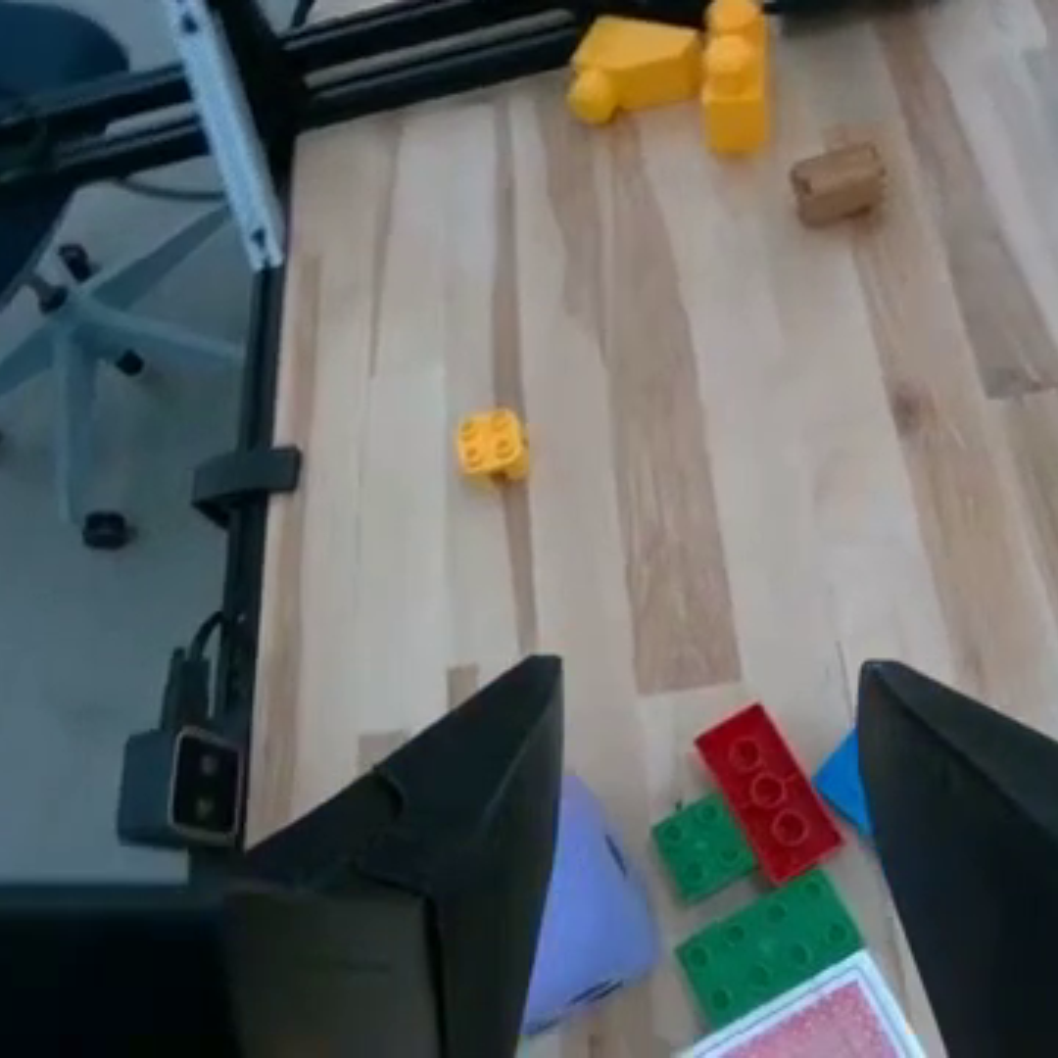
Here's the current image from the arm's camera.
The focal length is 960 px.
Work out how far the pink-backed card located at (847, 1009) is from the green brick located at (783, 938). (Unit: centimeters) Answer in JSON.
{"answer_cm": 3.2}
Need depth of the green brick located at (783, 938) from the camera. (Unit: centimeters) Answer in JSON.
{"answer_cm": 35.1}
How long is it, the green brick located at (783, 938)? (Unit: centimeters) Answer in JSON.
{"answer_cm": 6.4}
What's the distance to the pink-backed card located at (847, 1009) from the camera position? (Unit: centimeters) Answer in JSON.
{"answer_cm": 33.7}
